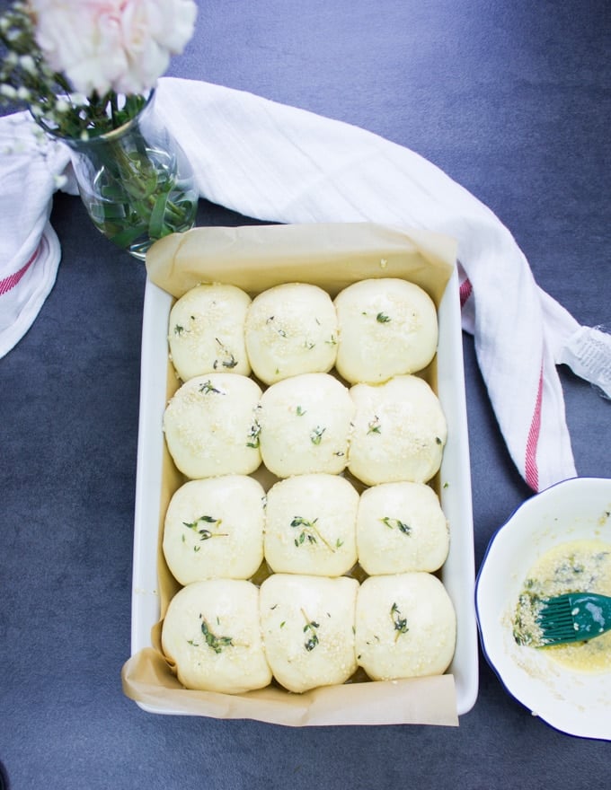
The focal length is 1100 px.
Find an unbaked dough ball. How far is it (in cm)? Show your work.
Pixel: (216, 636)
Endpoints: (198, 582), (235, 693)
Size in pixels = √((235 - 198)² + (693 - 582)²) = 117 px
Actual size ≈ 7.7 cm
Distance from the camera = focal length · actual size / size in pixels = 1100 · 7.7 / 117 = 72.4 cm
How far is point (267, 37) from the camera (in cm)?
86.8
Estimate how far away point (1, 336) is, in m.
0.842
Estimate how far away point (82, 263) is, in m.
0.854
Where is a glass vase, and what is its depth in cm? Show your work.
Pixel: (135, 182)
Endpoints: (113, 130), (160, 238)
Size in pixels = √((160 - 113)² + (238 - 130)²) = 118 px
Actual size ≈ 7.9 cm
Distance from the camera = focal length · actual size / size in pixels = 1100 · 7.9 / 118 = 73.6 cm
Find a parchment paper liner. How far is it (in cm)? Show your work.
Pixel: (259, 273)
Endpoints: (284, 722), (298, 226)
Size in pixels = √((298 - 284)² + (722 - 226)²) = 496 px
Actual size ≈ 34.6 cm
Distance from the camera = focal length · actual size / size in pixels = 1100 · 34.6 / 496 = 76.7 cm
